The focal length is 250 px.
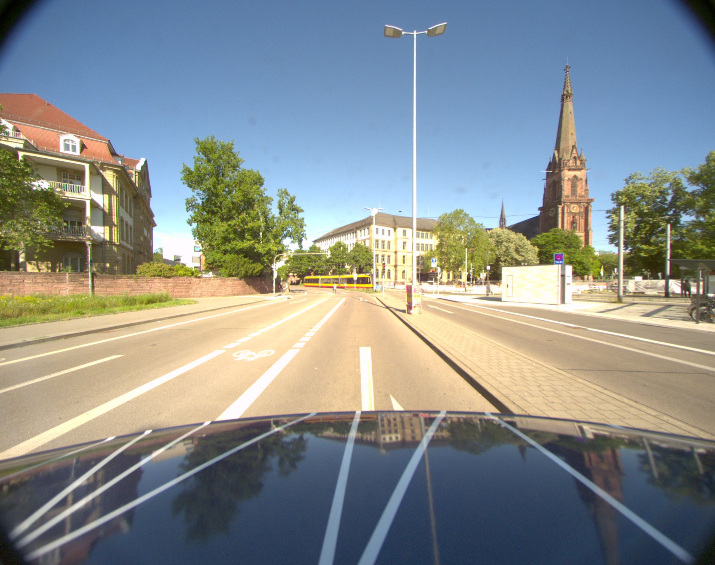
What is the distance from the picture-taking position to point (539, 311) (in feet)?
46.5

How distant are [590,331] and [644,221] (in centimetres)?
5172

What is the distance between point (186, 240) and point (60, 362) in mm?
85457

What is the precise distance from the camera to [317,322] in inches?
428

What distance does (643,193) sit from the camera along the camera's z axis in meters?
41.1

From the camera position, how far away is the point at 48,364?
18.8ft

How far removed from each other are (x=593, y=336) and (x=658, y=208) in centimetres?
6000

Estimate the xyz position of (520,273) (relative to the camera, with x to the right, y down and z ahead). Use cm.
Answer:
(1224, -87, 1896)

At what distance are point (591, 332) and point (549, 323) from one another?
1832 millimetres

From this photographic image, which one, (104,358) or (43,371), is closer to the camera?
(43,371)

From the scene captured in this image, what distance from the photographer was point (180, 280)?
2485cm

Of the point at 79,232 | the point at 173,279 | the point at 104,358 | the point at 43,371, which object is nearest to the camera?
the point at 43,371

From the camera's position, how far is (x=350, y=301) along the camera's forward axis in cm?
2203

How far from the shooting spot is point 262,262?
33.3 metres

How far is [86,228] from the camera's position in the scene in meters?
26.7

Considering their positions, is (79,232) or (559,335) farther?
(79,232)

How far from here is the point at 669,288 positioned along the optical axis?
1167 inches

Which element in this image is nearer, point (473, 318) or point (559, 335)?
point (559, 335)

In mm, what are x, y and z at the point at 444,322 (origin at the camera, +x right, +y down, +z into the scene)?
(3460, 1490, 10162)

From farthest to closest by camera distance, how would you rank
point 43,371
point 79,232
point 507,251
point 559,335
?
1. point 507,251
2. point 79,232
3. point 559,335
4. point 43,371

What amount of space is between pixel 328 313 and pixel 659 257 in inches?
2253

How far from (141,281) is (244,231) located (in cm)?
1302

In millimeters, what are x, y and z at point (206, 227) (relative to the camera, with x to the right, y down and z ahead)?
(-21356, -8086, 35109)
